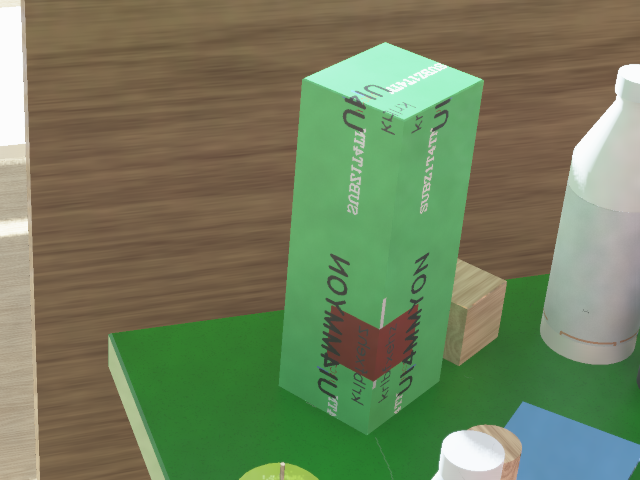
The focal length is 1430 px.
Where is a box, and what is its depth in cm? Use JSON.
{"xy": [375, 231], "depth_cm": 81.5}
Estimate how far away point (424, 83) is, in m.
0.815
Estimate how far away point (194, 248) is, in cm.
124.2
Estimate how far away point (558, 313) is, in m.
0.965
